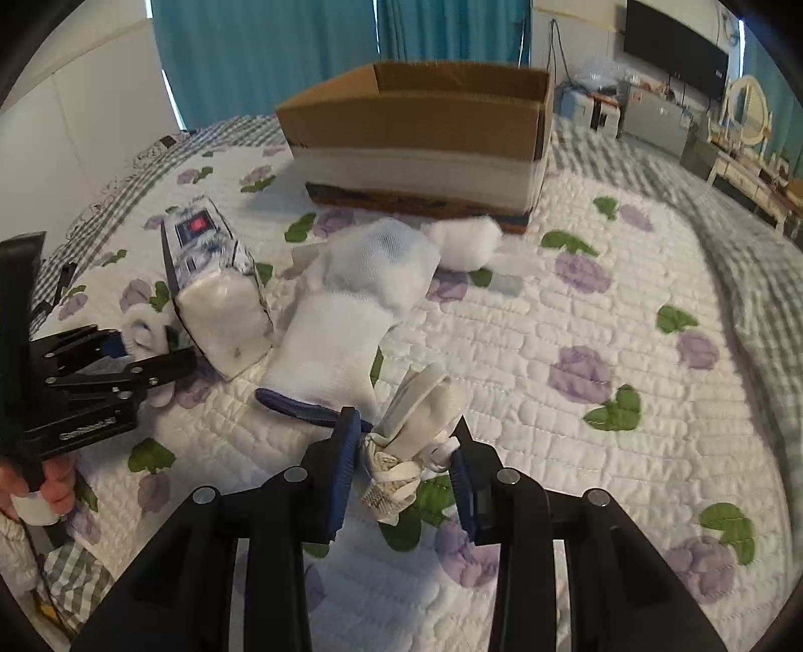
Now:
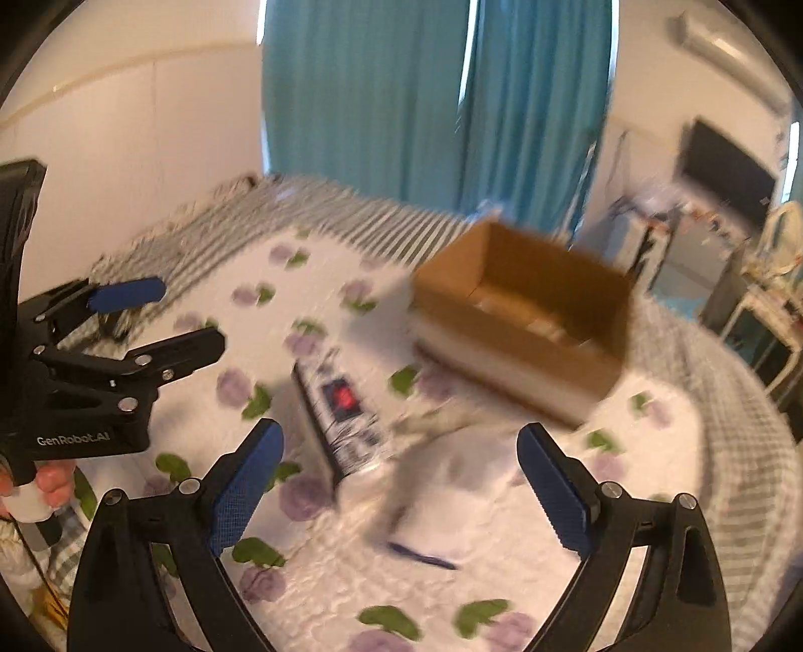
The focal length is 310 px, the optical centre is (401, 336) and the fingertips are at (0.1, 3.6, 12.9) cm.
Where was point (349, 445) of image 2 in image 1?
[187, 260]
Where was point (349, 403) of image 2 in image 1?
[201, 226]
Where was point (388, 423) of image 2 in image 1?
[281, 270]
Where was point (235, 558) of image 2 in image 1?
[131, 469]
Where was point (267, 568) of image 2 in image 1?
[158, 473]
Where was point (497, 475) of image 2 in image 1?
[391, 261]
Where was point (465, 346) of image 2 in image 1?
[351, 159]
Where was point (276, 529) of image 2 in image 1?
[169, 425]
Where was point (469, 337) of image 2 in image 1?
[353, 147]
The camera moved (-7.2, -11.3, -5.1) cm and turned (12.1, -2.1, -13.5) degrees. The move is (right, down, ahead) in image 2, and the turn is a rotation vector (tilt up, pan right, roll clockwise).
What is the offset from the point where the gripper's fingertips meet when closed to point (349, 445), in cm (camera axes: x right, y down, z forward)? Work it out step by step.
Same point in image 1: (187, 260)
Lens distortion: too large to triangulate
Depth by eye ~ 21.3 cm
Right of the camera ~ -3.8 cm
Down from the camera ~ 7.9 cm
From the fingertips = (right, down, depth) - fingertips = (-3.8, 7.9, 21.3) - (0.1, 3.6, 12.9) = (-3.9, 4.3, 8.4) cm
Between the fingers? no
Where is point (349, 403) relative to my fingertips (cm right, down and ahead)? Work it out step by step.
Same point in image 1: (201, 226)
Lens distortion: too large to triangulate
Depth by eye ~ 23.6 cm
Right of the camera = (x - centre x) * depth / focal length = (349 - 401) * 23.6 / 310 = -4.0 cm
Down from the camera = (y - centre y) * depth / focal length = (403 - 336) * 23.6 / 310 = 5.1 cm
From the fingertips = (right, down, depth) - fingertips = (-4.0, 5.1, 23.6) - (0.1, 3.6, 12.9) = (-4.1, 1.5, 10.7) cm
Between the fingers? no
